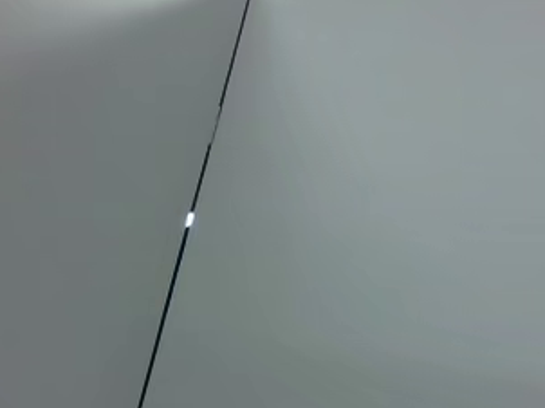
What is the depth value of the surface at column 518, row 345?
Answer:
Around 92.4 centimetres.
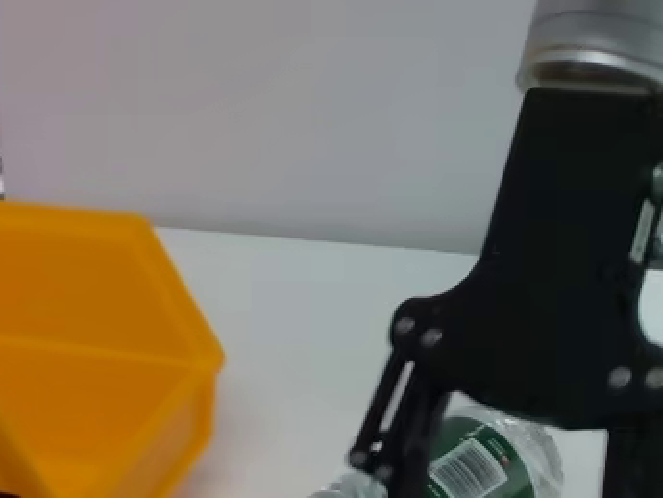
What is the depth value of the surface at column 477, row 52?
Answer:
Around 78.1 centimetres.
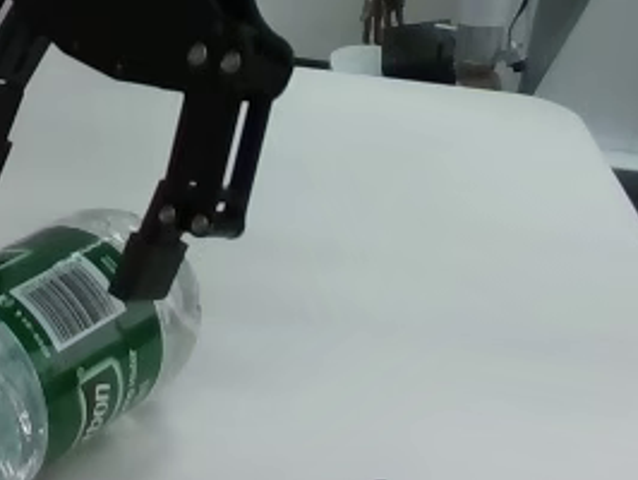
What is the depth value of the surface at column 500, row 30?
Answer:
Around 191.9 centimetres.
